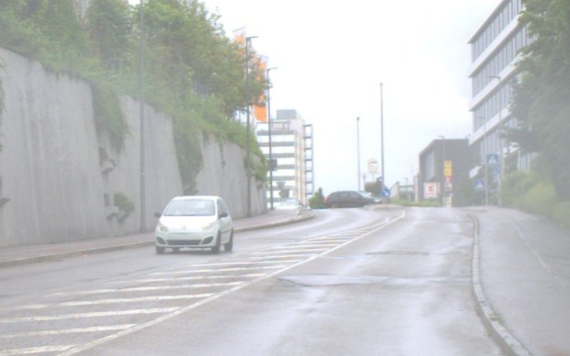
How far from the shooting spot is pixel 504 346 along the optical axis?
24.6m

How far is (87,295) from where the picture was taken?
1366 inches

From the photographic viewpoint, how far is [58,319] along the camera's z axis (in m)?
29.1

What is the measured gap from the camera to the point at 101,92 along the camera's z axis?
6959 centimetres

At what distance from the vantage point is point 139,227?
7255 centimetres

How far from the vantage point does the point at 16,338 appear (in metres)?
25.3

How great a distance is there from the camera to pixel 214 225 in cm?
5864

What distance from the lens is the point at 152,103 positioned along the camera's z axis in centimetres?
7678

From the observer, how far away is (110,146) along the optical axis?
69.9m
